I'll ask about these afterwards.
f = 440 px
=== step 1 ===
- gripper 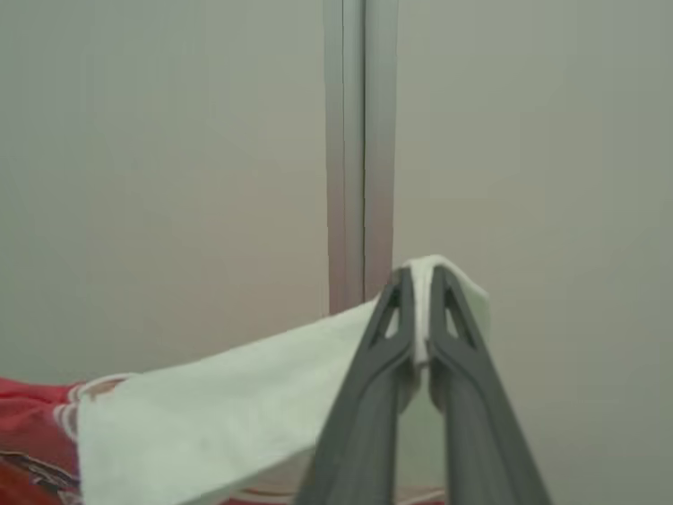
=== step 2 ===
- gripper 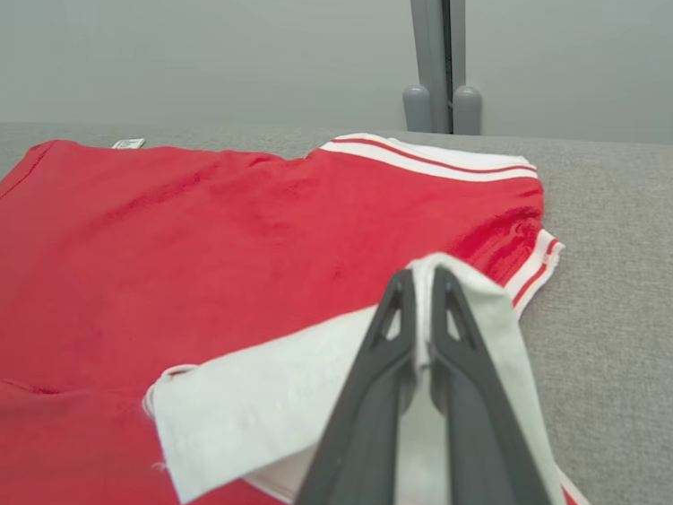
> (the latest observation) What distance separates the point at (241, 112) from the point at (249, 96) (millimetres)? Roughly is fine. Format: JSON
{"value_mm": 38}
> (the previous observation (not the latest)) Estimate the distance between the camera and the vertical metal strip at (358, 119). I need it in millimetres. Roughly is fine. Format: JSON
{"value_mm": 435}
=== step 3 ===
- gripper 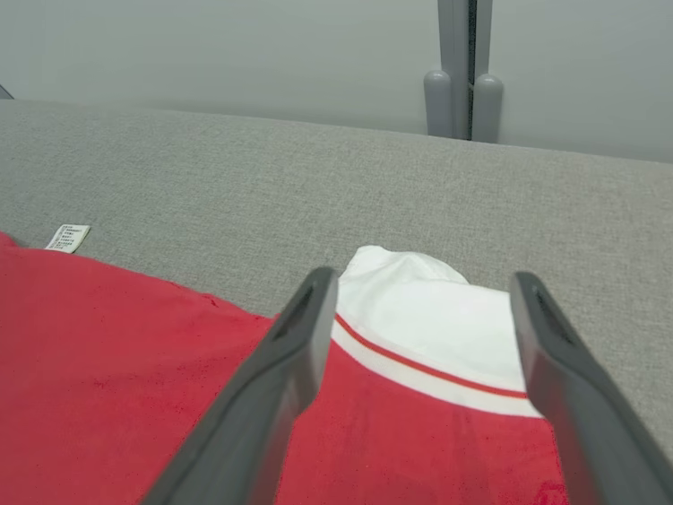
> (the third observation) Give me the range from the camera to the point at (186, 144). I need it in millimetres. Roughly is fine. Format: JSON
{"value_mm": 410}
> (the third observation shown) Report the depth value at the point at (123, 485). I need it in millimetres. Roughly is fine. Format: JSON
{"value_mm": 233}
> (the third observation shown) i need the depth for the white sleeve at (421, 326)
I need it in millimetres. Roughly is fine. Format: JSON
{"value_mm": 230}
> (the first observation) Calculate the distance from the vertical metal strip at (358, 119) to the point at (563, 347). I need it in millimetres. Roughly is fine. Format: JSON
{"value_mm": 298}
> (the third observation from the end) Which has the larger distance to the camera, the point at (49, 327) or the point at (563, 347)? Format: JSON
{"value": "point at (49, 327)"}
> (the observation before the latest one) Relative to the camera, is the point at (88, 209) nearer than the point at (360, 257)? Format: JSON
{"value": false}
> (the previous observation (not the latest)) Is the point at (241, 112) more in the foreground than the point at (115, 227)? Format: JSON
{"value": false}
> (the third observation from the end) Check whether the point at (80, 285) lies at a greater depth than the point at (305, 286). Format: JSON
{"value": true}
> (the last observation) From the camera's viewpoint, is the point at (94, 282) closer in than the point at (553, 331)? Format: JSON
{"value": false}
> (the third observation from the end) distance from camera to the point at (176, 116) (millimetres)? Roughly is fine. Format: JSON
{"value_mm": 500}
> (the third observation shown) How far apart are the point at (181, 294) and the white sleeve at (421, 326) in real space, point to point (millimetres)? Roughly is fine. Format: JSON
{"value_mm": 152}
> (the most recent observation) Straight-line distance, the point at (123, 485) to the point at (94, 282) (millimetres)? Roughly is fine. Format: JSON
{"value_mm": 137}
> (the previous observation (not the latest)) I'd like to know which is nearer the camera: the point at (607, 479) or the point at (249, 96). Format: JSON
{"value": "point at (607, 479)"}
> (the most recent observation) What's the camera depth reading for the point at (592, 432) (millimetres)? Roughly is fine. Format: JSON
{"value_mm": 61}
